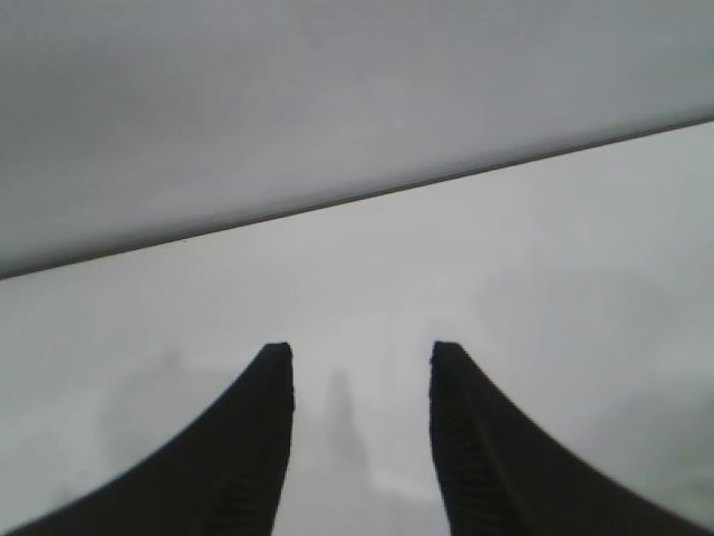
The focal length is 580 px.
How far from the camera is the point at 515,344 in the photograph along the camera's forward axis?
0.291m

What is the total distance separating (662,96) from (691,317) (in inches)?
4.82

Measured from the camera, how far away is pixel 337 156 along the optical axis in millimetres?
286

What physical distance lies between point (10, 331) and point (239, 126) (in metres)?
0.145

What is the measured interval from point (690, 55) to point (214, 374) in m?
0.281

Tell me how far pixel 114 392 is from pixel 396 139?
0.584ft

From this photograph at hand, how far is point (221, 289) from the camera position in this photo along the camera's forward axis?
286mm

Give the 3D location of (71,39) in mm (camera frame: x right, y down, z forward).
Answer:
(-90, -66, 179)

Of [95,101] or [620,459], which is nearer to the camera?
[95,101]

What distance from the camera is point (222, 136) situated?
9.61 inches

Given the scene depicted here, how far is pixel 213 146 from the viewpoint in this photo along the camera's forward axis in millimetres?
248

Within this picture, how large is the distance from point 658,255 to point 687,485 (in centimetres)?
11.7

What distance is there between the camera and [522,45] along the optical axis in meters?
0.246

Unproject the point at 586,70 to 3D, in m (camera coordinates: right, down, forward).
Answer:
(0.107, -0.087, 0.278)

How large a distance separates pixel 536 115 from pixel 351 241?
0.384 feet

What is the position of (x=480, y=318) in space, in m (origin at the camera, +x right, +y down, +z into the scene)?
(0.059, 0.034, 0.294)

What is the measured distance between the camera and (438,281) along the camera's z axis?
29.9 centimetres

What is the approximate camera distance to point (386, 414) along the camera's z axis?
0.892ft

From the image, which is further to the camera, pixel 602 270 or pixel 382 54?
pixel 602 270

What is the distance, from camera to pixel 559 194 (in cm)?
32.5

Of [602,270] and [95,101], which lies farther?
[602,270]
